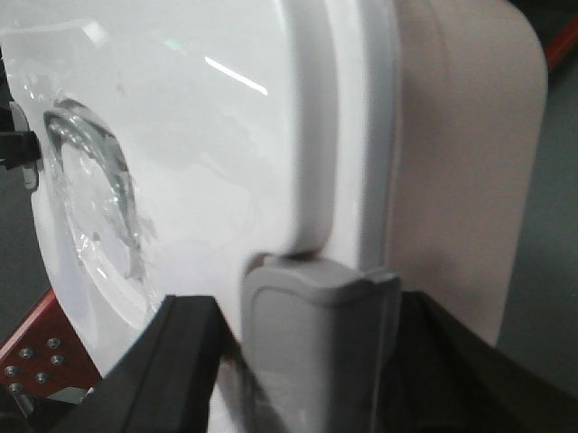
Query: Which one's further back, the spot at (276,67) or the spot at (533,105)? Reply in plain English.
Result: Of the spot at (276,67) and the spot at (533,105), the one with the larger depth is the spot at (533,105).
Query: What's the range from the camera to the spot at (397,207) (centimeters)? Reply in plain English.
Result: The distance between the lens and the spot at (397,207) is 8.9 cm.
Query: What's the range from the camera to the spot at (429,276) (centimeters)? Reply in plain English.
Result: From the viewpoint of this photo, the spot at (429,276) is 10.5 cm away.
